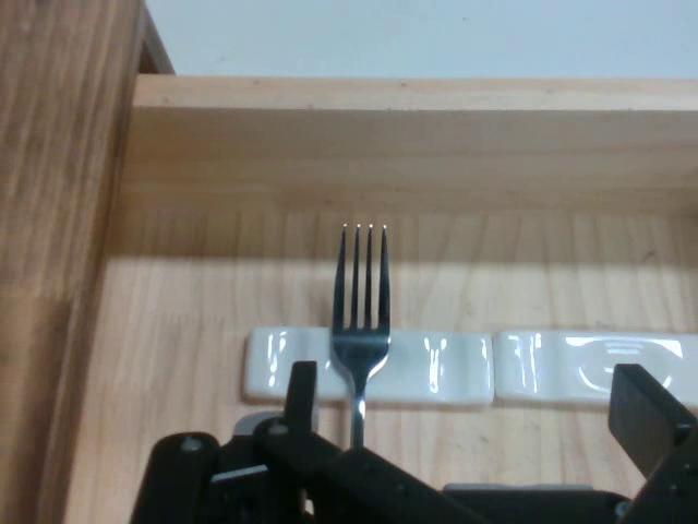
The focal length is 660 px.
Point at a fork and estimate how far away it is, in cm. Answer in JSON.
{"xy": [360, 348], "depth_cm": 30.2}
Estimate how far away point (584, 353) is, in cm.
30.1
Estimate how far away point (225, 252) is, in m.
0.34
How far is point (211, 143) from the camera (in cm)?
28.6
